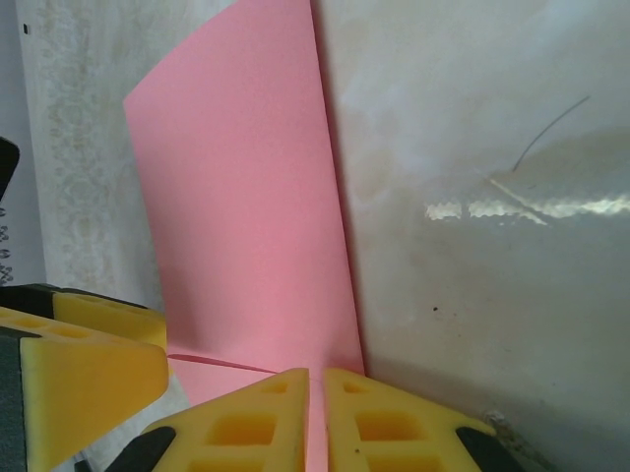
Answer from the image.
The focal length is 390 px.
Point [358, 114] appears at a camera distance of 8.6 centimeters.
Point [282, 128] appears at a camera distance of 10.2 centimeters.
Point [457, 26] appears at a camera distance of 6.8 centimeters.
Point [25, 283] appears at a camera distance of 53.8 centimeters.
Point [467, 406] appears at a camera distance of 7.2 centimeters.
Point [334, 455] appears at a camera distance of 5.8 centimeters.
